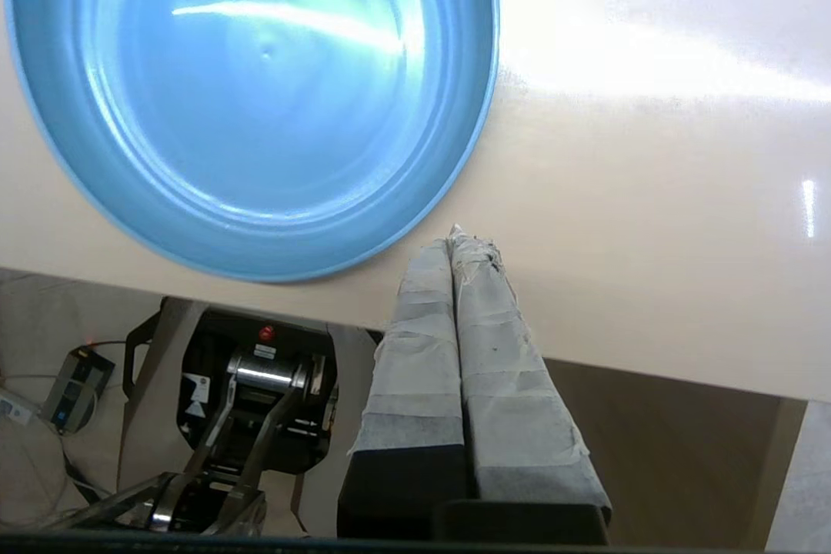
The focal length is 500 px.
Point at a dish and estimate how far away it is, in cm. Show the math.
Location: (254, 131)
Edges: (47, 141), (475, 141)
Apparent span = 475 - 47 = 428 px
Actual span ≈ 18.2 cm
Distance from the camera = focal length * actual span / apparent span = 500 * 18.2 / 428 = 21.3 cm
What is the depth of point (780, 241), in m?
0.24
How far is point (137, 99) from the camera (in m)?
0.23
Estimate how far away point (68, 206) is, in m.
0.25
